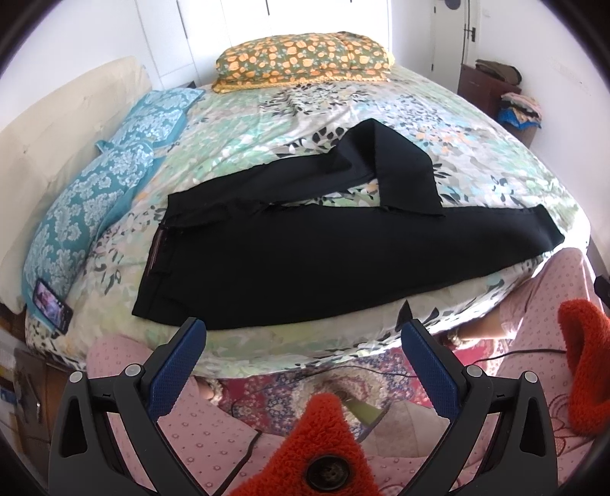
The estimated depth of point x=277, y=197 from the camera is 46 centimetres.
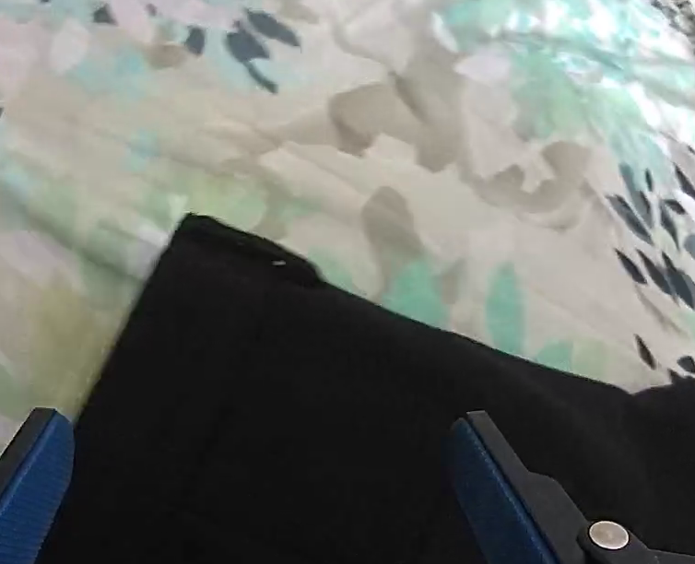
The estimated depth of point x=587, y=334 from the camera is 29 centimetres.
